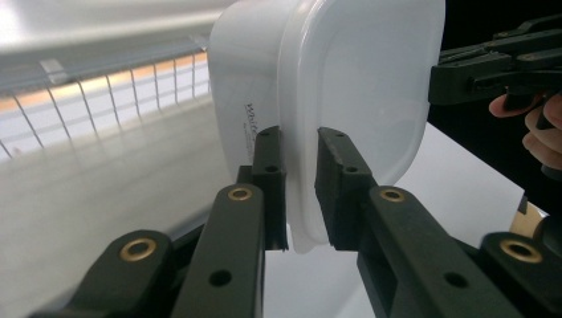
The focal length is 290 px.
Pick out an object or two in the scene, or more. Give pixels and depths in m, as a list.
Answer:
- box (345, 80): 0.134 m

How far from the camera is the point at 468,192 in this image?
421mm

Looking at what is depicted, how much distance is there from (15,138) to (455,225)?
1.723ft

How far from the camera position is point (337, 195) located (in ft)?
0.273

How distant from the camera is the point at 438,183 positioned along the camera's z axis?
0.418 metres

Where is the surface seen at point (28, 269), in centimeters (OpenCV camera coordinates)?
(-19.4, 8.5, 21.9)

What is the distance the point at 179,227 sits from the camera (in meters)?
0.273

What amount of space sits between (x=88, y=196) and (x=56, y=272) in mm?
70

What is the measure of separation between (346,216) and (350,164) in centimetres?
1.5

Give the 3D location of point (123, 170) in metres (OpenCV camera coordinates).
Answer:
(-0.161, 0.011, 0.294)

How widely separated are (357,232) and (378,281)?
1.6cm

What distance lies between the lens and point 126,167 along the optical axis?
296 millimetres

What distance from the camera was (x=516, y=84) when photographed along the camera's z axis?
160 millimetres

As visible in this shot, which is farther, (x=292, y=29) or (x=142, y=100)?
(x=142, y=100)

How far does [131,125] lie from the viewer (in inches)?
13.16

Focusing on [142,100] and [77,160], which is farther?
[142,100]

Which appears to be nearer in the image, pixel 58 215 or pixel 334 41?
pixel 334 41

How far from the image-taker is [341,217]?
0.085 metres
